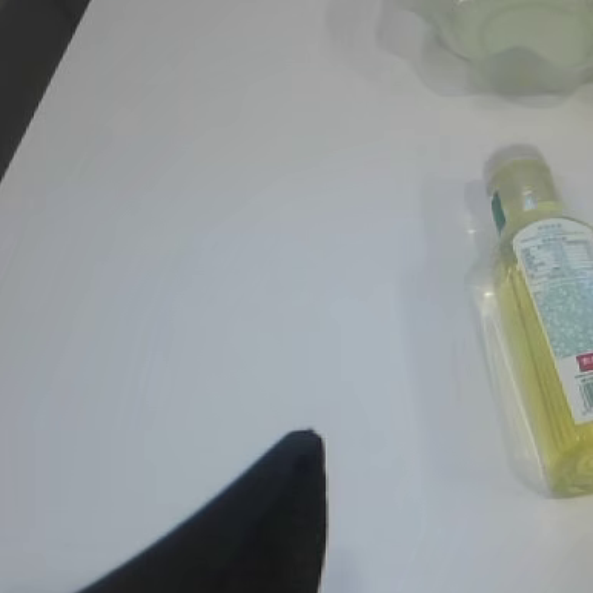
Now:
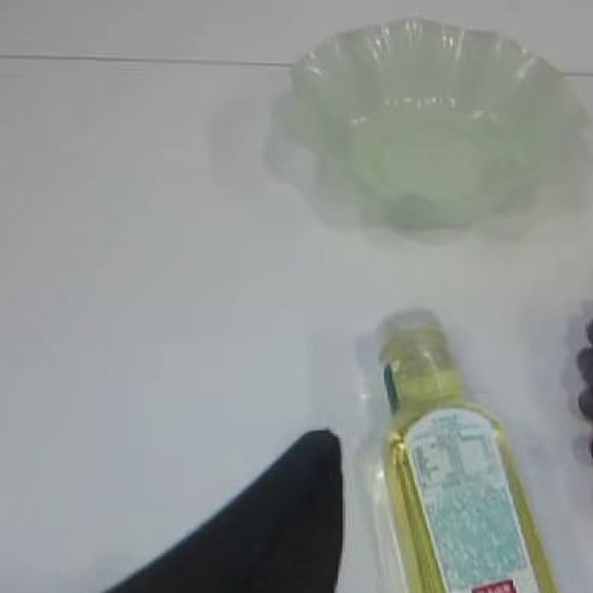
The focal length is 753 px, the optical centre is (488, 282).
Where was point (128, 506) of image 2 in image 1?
[267, 307]
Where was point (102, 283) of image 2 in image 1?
[238, 135]
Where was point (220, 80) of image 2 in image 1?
out of view
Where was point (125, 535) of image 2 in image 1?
[265, 329]
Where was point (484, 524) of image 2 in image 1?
[588, 308]
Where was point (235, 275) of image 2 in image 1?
[354, 131]
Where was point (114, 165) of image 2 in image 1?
[245, 40]
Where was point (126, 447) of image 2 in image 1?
[264, 263]
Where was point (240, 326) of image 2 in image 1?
[359, 171]
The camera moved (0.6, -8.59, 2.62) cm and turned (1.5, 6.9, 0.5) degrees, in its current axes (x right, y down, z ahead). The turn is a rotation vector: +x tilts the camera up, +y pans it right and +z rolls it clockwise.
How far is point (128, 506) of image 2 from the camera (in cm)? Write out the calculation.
In image 1: (267, 307)
Lens distortion: small
Corrected for the turn = (267, 307) rotated by (-1.5, -6.9, -0.5) degrees = (164, 331)
Disparity in y = 331 - 506 = -175 px
Pixels from centre = 331 - 282 = 49 px
Depth = (focal length * move down - pixels from centre * move ahead) / disparity = (753 * (-8.59) - 49 * 2.62) / (-175) = (-6468.27 - 128.38) / (-175) = -6596.65 / (-175) = 37.7 cm
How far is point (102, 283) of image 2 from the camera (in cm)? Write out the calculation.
In image 1: (238, 135)
Lens distortion: small
Corrected for the turn = (238, 135) rotated by (-1.5, -6.9, -0.5) degrees = (133, 151)
Disparity in y = 151 - 283 = -132 px
Pixels from centre = 151 - 282 = -131 px
Depth = (focal length * move down - pixels from centre * move ahead) / disparity = (753 * (-8.59) - (-131) * 2.62) / (-132) = (-6468.27 - (-343.22)) / (-132) = -6125.05 / (-132) = 46.4 cm
